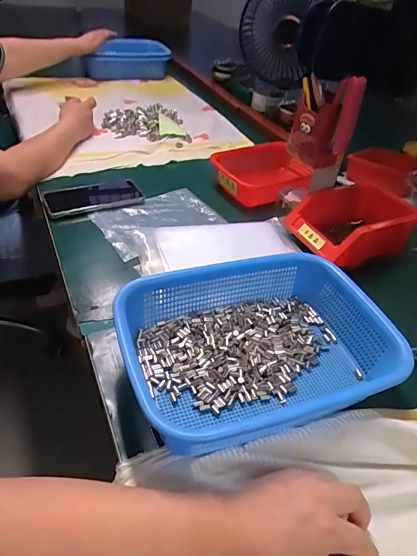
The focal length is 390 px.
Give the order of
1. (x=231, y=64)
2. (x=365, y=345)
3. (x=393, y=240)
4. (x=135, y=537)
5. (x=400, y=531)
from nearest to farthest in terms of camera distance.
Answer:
(x=135, y=537) → (x=400, y=531) → (x=365, y=345) → (x=393, y=240) → (x=231, y=64)

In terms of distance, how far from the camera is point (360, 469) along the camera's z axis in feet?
1.222

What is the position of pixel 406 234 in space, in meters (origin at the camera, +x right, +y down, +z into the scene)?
(0.314, -0.069, 0.621)

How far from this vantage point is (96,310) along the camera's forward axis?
506mm

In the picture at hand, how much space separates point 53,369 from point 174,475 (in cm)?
109.0

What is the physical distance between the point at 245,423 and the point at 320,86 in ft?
1.563

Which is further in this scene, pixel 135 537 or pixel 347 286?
pixel 347 286

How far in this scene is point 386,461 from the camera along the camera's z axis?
374 millimetres

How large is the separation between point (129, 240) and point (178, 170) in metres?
0.339

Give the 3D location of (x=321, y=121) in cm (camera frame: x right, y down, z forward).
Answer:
(16.5, -22.9, 57.4)

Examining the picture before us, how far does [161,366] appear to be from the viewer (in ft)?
1.437

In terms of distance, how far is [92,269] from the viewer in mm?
569

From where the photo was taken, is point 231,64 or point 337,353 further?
point 231,64

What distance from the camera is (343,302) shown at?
49.6 centimetres

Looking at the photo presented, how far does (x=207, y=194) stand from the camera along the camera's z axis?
3.220 feet

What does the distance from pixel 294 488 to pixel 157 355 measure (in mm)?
198

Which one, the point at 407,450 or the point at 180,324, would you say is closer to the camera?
the point at 407,450

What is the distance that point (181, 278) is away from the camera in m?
0.462

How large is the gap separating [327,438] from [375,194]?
45.2 centimetres

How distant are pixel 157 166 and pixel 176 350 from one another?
1.729 ft

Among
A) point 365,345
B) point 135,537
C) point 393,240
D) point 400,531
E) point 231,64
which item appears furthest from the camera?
point 231,64

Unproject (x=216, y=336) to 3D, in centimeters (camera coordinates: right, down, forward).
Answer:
(0.9, 6.9, 46.6)

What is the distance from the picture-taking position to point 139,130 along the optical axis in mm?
967
